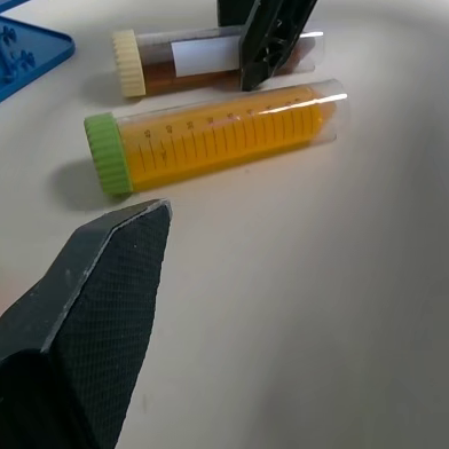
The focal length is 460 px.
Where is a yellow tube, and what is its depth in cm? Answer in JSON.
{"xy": [150, 150], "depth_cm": 18.7}
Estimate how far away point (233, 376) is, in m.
0.140
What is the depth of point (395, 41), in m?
0.306
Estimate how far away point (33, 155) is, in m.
0.212
